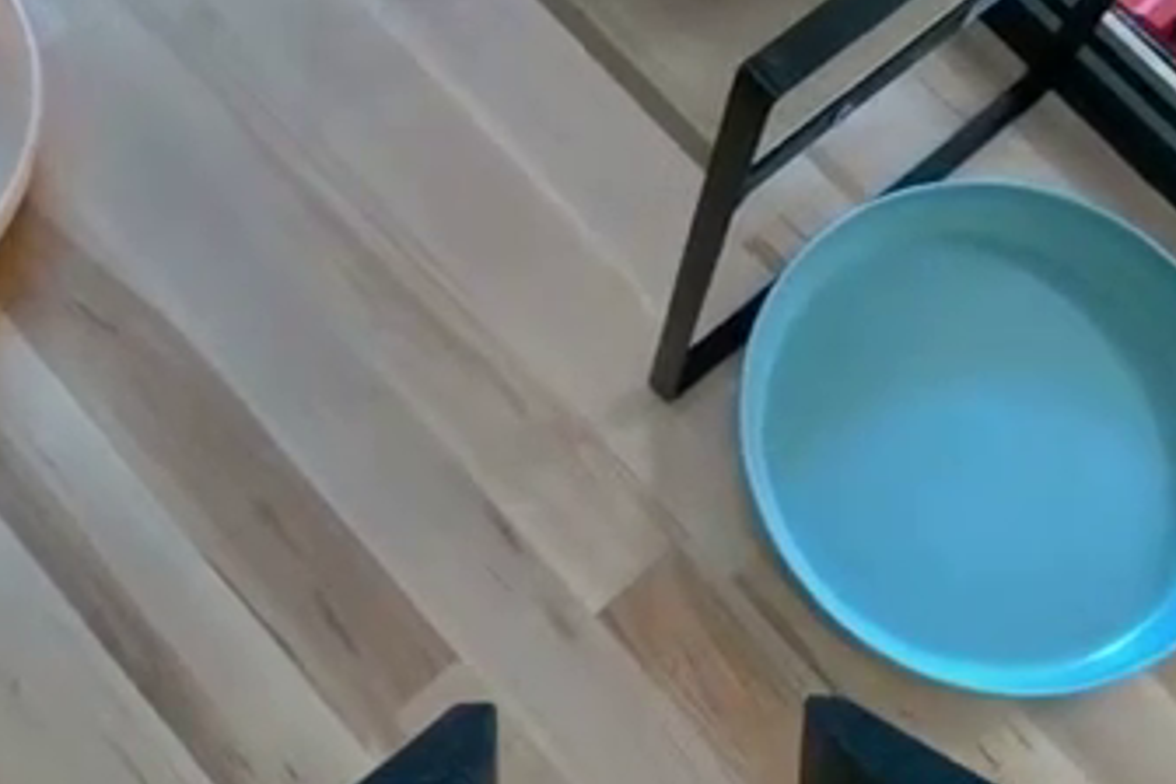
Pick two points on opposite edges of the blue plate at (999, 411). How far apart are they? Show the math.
True size ~ 18.5 cm
Edges: (1004, 187), (1004, 694)
Apparent size = 694 - 187 = 507 px
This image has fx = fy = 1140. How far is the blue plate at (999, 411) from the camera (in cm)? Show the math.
Depth = focal length * true size / apparent size = 1140 * 18.5 / 507 = 41.6 cm
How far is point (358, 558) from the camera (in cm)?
39.1
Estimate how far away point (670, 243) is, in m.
0.422
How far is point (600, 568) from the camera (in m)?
0.395
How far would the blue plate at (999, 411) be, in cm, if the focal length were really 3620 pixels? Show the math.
Depth = focal length * true size / apparent size = 3620 * 18.5 / 507 = 132.1 cm
